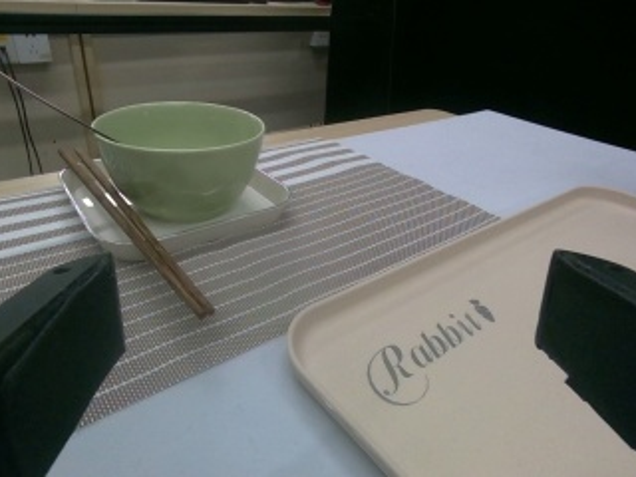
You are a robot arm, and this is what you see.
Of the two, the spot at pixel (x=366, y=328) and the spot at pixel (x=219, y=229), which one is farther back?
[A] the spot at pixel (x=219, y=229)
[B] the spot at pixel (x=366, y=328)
A
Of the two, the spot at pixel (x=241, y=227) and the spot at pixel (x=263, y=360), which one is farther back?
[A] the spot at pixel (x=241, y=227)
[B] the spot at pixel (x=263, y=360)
A
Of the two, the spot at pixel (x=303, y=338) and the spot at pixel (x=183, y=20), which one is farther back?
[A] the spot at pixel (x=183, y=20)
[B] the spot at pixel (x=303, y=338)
A
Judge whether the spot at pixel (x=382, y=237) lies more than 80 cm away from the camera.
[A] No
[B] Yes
A
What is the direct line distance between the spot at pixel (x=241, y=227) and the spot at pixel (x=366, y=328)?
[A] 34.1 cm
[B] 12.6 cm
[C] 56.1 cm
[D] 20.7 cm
B
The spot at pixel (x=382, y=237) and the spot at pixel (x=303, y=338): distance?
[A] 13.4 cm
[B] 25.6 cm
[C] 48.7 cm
A
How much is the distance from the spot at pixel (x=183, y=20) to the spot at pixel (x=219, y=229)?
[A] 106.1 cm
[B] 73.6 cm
A
